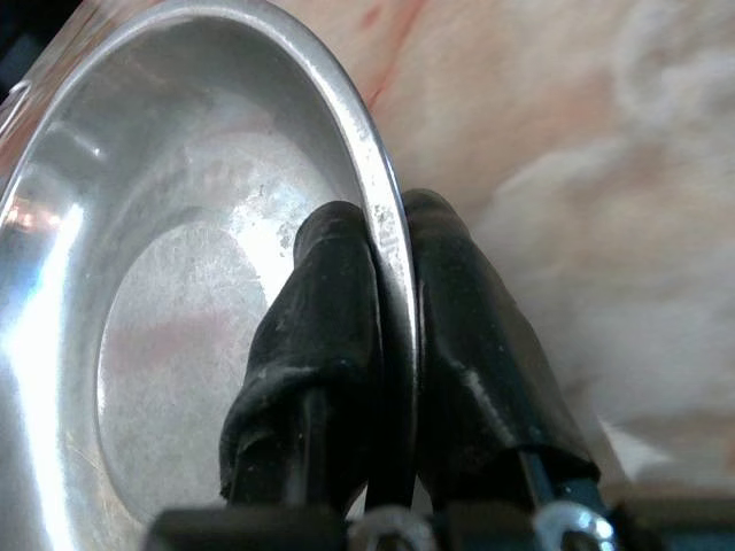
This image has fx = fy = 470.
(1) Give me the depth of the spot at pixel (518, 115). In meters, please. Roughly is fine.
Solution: 0.14 m.
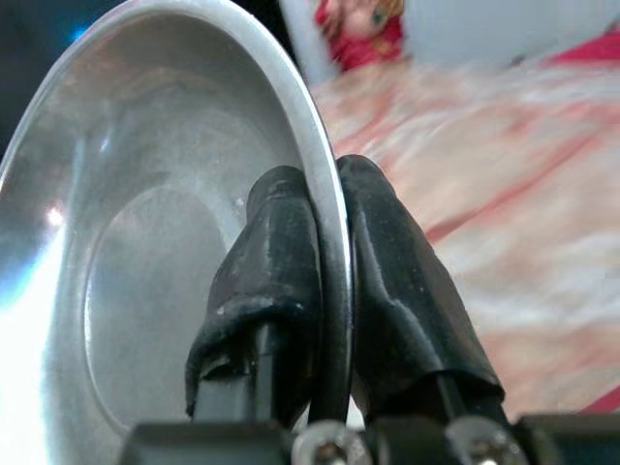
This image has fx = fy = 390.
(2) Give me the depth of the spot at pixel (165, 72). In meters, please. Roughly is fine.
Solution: 0.14 m.
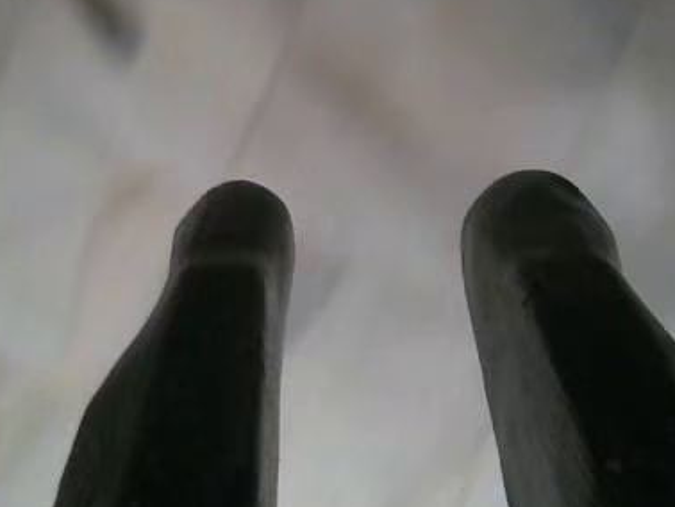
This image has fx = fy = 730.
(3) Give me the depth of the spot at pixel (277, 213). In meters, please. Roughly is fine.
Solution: 0.11 m.
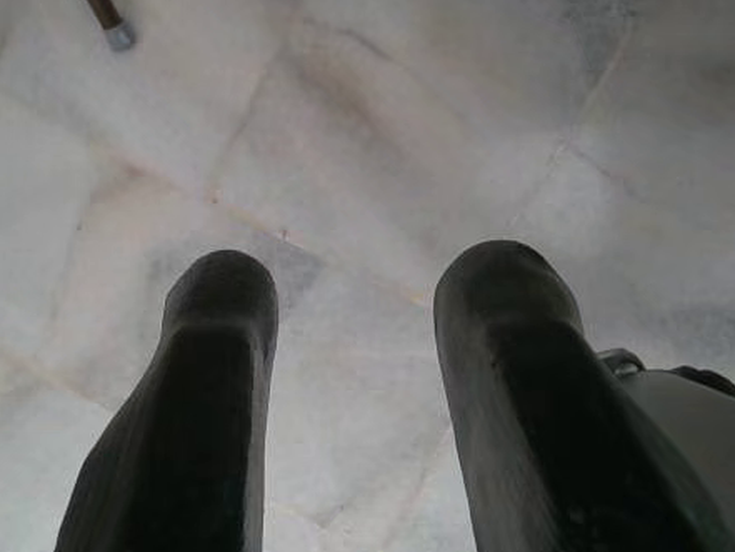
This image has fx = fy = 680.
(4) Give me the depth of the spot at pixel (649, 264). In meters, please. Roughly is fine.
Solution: 0.60 m.
